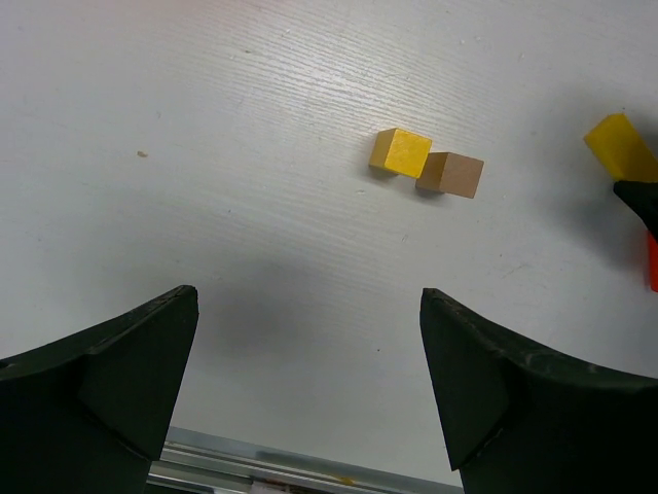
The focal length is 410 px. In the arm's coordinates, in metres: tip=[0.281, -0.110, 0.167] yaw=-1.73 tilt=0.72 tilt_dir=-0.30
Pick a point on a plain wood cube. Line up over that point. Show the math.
Plain wood cube: pixel (450, 174)
Where the gripper would land: (291, 237)
Error right in the picture ≈ 0.097 m
Error up in the picture ≈ 0.045 m
Picture right, in the arm's axes = (cos(yaw), sin(yaw)) = (cos(-1.73), sin(-1.73)) = (-0.159, -0.987)
Picture up, in the arm's axes = (-sin(yaw), cos(yaw)) = (0.987, -0.159)
Move = error right × picture right + error up × picture up = 0.097 × (-0.159, -0.987) + 0.045 × (0.987, -0.159) = (0.029, -0.103) m
Goal = tip + move = (0.281, -0.110) + (0.029, -0.103) = (0.310, -0.213) m
Distance to move = √(0.029² + (-0.103)²) = 0.107 m
Lined up before the move (within 0.02 m)? 0.107 ≥ 0.02, so no
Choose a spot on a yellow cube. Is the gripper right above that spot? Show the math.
Yellow cube: pixel (401, 152)
Where the gripper would land: (291, 237)
Error right in the picture ≈ 0.066 m
Error up in the picture ≈ 0.058 m
Picture right, in the arm's axes = (cos(yaw), sin(yaw)) = (cos(-1.73), sin(-1.73)) = (-0.159, -0.987)
Picture up, in the arm's axes = (-sin(yaw), cos(yaw)) = (0.987, -0.159)
Move = error right × picture right + error up × picture up = 0.066 × (-0.159, -0.987) + 0.058 × (0.987, -0.159) = (0.047, -0.074) m
Goal = tip + move = (0.281, -0.110) + (0.047, -0.074) = (0.328, -0.184) m
Distance to move = √(0.047² + (-0.074)²) = 0.088 m
Lined up (within 0.02 m)? 0.088 ≥ 0.02, so no
